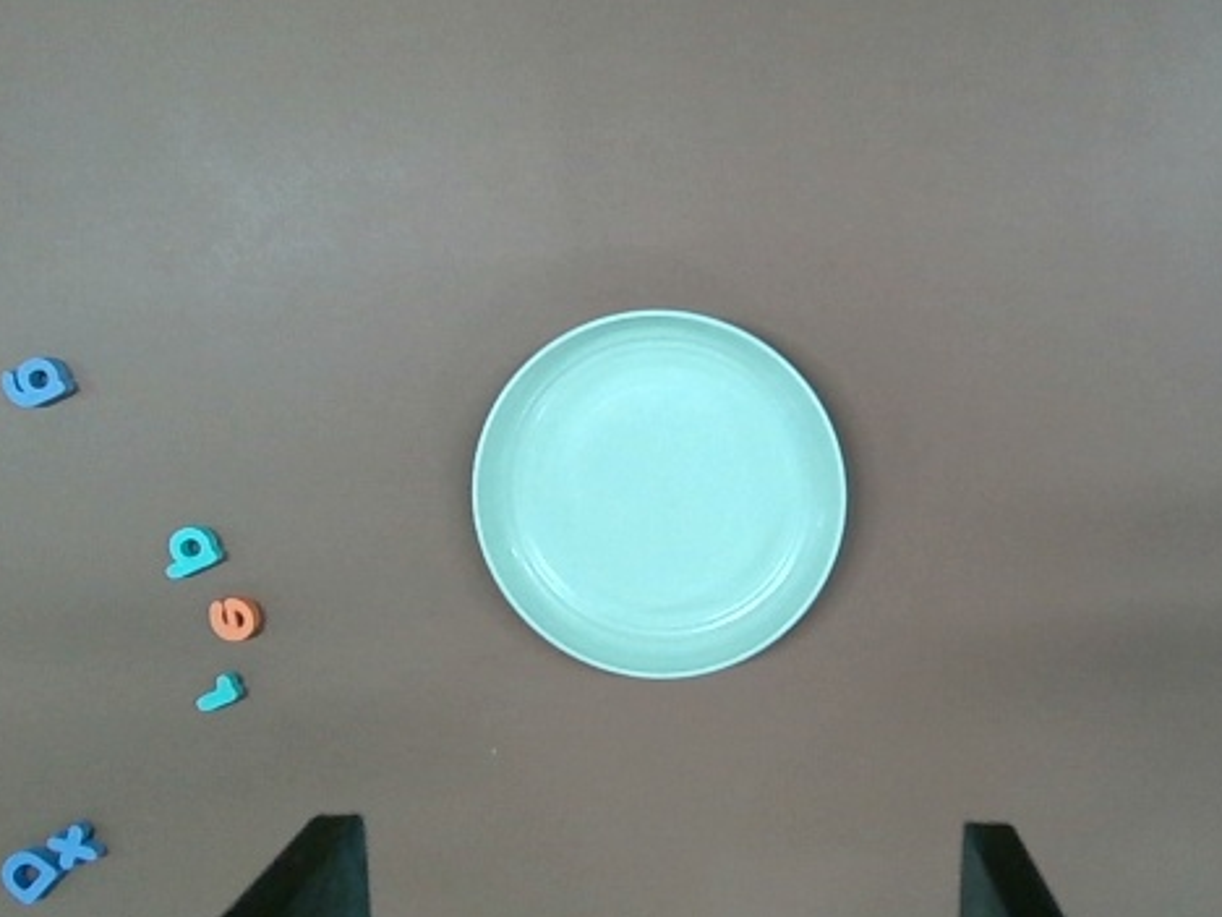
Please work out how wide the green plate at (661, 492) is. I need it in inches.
approximately 7.8 inches
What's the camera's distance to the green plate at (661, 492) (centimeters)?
approximately 55.5 centimeters
